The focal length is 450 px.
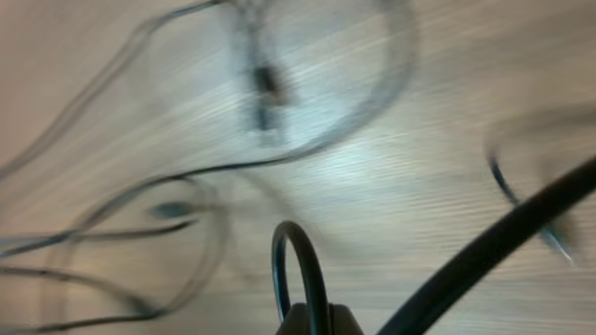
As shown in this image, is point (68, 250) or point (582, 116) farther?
point (68, 250)

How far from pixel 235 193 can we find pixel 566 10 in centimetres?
24.0

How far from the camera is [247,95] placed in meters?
0.32

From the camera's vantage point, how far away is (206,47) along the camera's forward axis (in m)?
0.34

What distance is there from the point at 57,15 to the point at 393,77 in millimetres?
386

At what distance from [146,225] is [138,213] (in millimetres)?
16

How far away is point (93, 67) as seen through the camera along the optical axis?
439 mm

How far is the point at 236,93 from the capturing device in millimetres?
324

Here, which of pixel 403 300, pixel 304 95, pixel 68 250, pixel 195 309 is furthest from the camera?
pixel 68 250

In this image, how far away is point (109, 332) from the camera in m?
0.50

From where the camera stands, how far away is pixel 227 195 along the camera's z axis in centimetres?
34.7

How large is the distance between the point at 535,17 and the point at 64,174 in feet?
1.59

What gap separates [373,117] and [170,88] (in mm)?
189

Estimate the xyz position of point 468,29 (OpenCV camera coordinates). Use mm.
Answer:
(85, -68, 217)

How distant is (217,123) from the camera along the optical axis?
1.120 ft

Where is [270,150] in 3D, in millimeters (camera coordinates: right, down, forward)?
(-19, -12, 313)

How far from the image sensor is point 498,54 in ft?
0.69

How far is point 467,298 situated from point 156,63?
296 millimetres

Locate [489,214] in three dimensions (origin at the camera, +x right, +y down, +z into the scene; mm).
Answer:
(98, 24, 225)

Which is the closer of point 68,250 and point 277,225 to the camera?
point 277,225

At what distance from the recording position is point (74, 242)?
519mm

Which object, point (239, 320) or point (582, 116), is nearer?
point (582, 116)

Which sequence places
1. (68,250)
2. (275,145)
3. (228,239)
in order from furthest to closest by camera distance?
(68,250) → (228,239) → (275,145)
